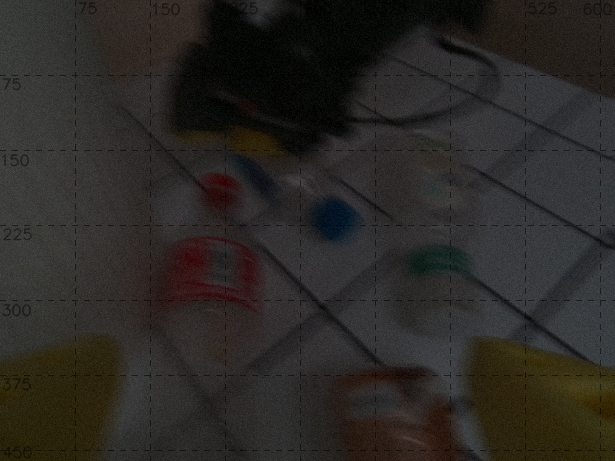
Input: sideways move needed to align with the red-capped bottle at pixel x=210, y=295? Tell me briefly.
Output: Maybe 0.046 m left.
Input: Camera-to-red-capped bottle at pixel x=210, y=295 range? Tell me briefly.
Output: Around 0.255 m.
